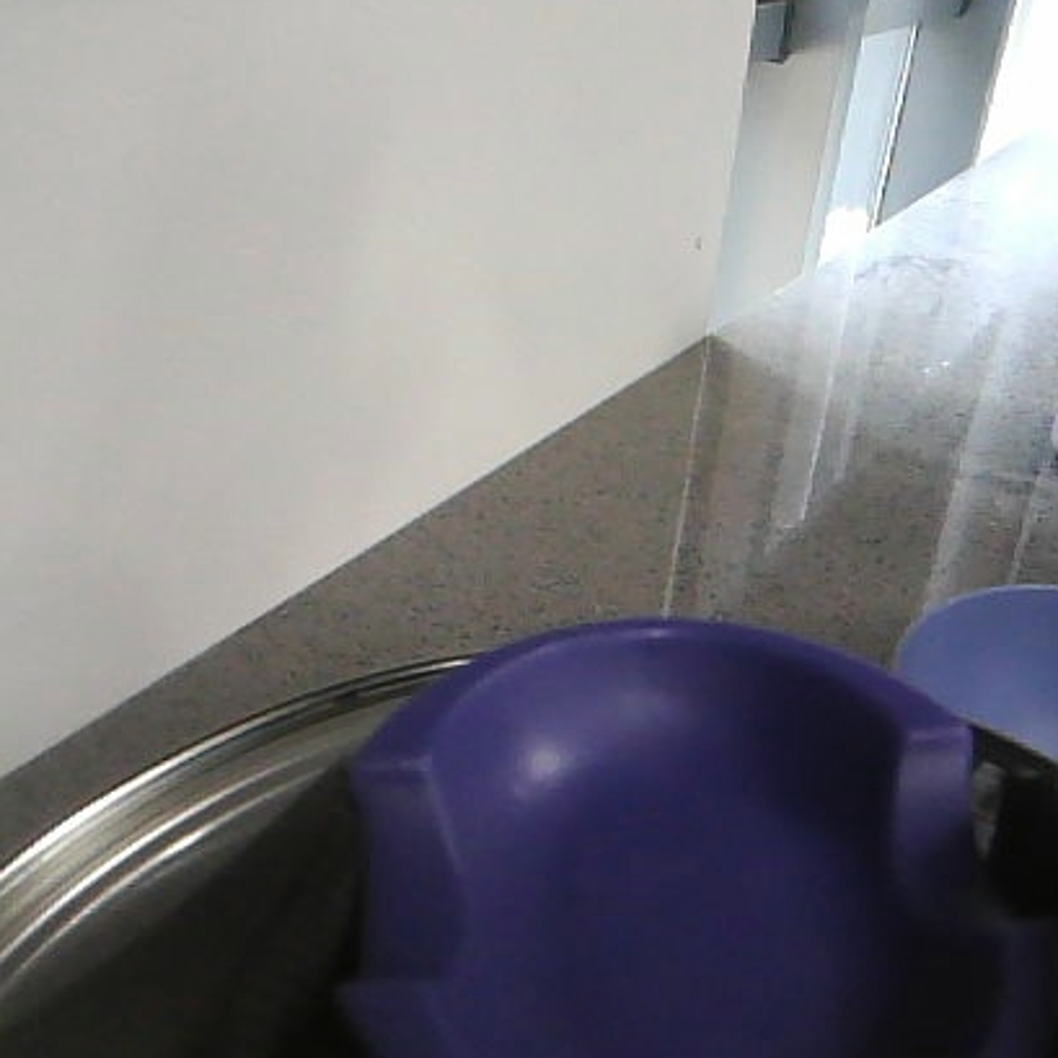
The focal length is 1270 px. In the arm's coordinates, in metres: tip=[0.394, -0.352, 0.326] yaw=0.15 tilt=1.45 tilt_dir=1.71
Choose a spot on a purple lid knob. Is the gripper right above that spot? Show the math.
Purple lid knob: pixel (702, 857)
Spot straight below the gripper: (698, 854)
Offset right in the picture: about -0.001 m
Offset up in the picture: about -0.007 m
Picture right, in the arm's axes = (cos(yaw), sin(yaw)) = (cos(0.15), sin(0.15)) = (0.989, 0.149)
Picture up, in the arm's axes = (-sin(yaw), cos(yaw)) = (-0.149, 0.989)
Move = offset right * picture right + offset up * picture up = -0.001 * (0.989, 0.149) + (-0.007) * (-0.149, 0.989) = (0.000, -0.007) m
Goal = tip + move = (0.394, -0.352) + (0.000, -0.007) = (0.394, -0.359) m
Length of the move = sqrt(0.000^2 + (-0.007)^2) = 0.007 m
Lined up (within 0.02 m)? 0.007 < 0.02, so yes
